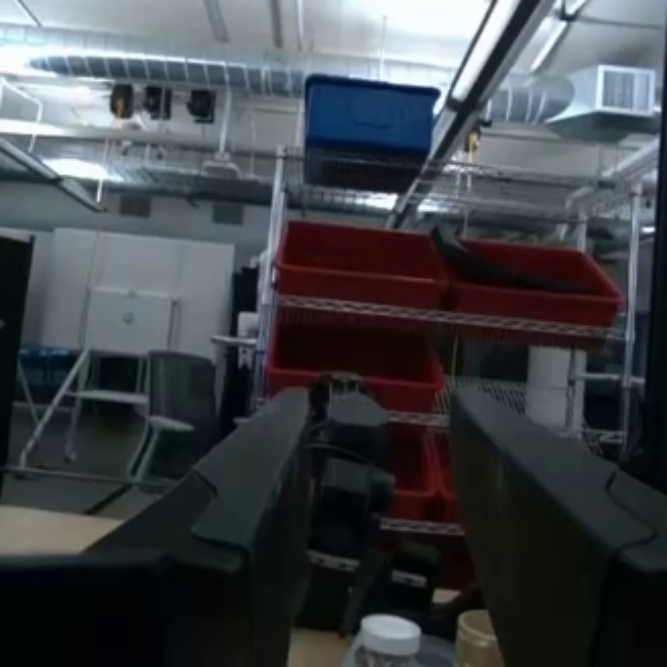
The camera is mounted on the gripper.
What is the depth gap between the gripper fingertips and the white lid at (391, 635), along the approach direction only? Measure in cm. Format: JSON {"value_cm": 27.1}
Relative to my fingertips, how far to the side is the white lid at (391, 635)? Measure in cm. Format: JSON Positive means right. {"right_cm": 3.6}
